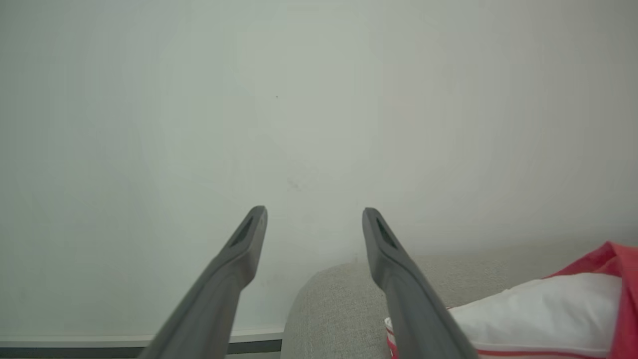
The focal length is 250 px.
Input: What distance separates the surface at (89, 277) from the camera? A rough figure will do.
Output: 50 cm.
Input: Quick one: depth of the surface at (317, 94)? A rough figure will do.
Output: 42 cm.
Input: What's the depth to the surface at (176, 212)? A rough figure will do.
Output: 47 cm.
Input: Estimate the camera's range to the surface at (366, 133). A rough figure will do.
Output: 45 cm.
Input: I need to know if the surface at (384, 138) is closer than 29 cm to the camera.
Output: No.
Input: Find the depth of the surface at (68, 257). A rough figure will do.
Output: 48 cm.
Input: Guess how far the surface at (408, 134) is from the lens. A rough figure will do.
Output: 46 cm.
Input: I need the actual distance from the surface at (176, 212) to the surface at (89, 277), not the on-screen one. A rough figure will do.
Output: 26 cm.
